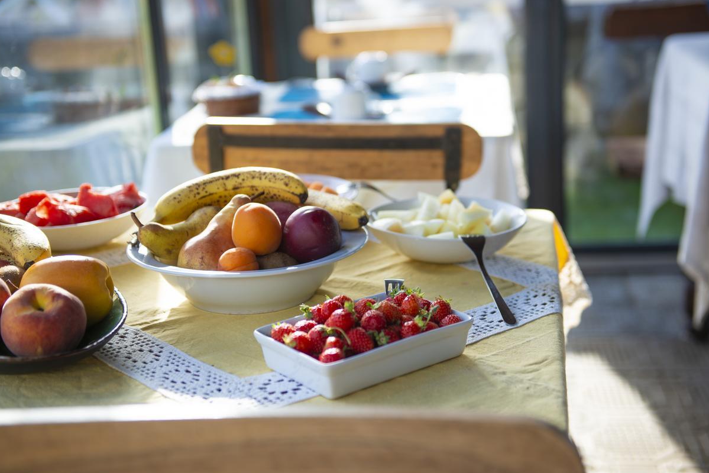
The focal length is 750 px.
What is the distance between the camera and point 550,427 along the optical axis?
408mm

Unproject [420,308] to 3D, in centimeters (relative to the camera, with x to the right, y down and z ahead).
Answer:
(6, 7, 73)

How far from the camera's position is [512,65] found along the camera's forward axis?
3060mm

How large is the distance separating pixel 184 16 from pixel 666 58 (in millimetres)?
1707

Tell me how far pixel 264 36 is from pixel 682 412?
2.33m

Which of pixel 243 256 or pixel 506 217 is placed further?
pixel 506 217

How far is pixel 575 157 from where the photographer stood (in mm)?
3158

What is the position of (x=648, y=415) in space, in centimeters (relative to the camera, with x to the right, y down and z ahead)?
(75, 45, 193)

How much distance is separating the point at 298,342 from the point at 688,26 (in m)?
2.78

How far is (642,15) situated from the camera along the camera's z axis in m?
2.95

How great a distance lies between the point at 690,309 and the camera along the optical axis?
241 cm

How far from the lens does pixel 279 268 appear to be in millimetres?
818

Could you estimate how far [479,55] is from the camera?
3.14 metres

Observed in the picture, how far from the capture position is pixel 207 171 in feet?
4.80

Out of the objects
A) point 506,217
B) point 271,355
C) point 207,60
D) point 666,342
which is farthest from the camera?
point 207,60

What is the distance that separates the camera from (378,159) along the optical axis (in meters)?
1.42

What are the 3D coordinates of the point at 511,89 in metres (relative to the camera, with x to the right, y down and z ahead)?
(0.64, -0.60, 3.08)

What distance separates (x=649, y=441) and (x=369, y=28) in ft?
6.06

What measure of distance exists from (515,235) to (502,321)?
0.79 feet

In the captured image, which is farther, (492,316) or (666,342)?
(666,342)

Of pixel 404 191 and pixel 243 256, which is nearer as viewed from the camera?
pixel 243 256

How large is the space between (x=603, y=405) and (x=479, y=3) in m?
1.76

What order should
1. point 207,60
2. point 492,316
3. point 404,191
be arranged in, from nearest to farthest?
point 492,316 < point 404,191 < point 207,60
